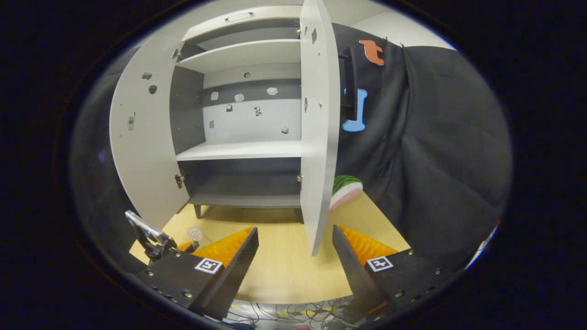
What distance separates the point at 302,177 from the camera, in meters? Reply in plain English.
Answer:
Looks like 0.443 meters.
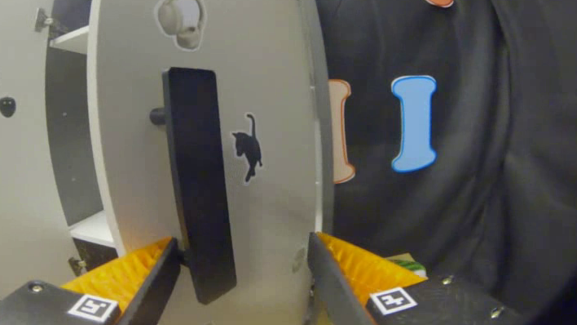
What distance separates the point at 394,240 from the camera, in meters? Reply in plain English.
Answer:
Looks like 0.809 meters.
